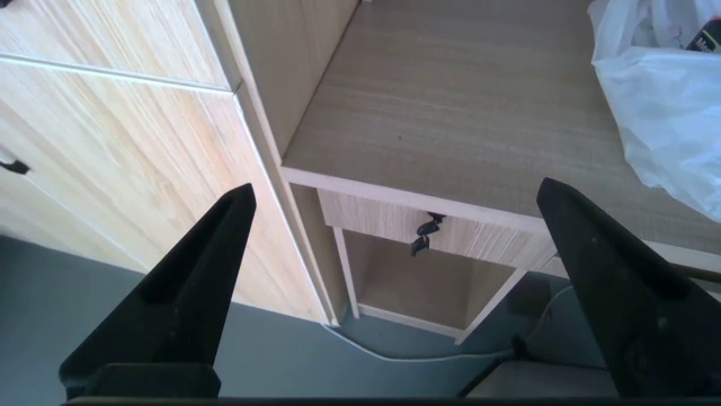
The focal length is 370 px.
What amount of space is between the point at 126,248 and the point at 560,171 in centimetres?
80.6

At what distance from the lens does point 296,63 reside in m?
0.39

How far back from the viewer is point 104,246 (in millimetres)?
797

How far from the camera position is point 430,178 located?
38.9 centimetres

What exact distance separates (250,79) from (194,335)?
0.888 ft

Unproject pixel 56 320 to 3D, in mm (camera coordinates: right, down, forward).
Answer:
(-889, 314, 1070)

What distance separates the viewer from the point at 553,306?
40.03 inches

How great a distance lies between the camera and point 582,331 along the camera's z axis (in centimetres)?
98.5

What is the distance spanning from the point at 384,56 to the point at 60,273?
1.25 m

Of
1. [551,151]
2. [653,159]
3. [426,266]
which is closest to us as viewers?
[653,159]

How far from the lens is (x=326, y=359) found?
0.97 meters

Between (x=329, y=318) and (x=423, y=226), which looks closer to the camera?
(x=423, y=226)

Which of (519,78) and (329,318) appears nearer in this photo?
(519,78)

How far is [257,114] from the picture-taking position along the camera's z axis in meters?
0.34

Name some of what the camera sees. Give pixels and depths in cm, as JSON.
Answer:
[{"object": "bag", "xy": [665, 102], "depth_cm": 32.1}]

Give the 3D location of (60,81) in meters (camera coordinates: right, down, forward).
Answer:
(-0.283, -0.124, 0.343)

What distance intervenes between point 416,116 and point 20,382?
125.4 cm

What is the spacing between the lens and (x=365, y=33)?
1.707 feet
